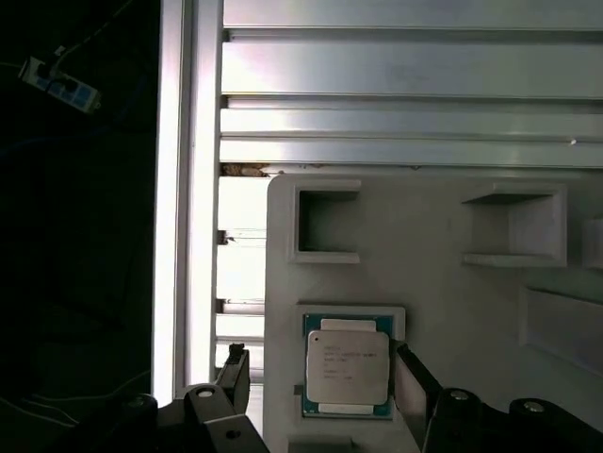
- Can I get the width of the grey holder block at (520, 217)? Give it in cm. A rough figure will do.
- 5 centimetres
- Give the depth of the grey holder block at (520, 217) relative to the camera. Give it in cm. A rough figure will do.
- 19 centimetres
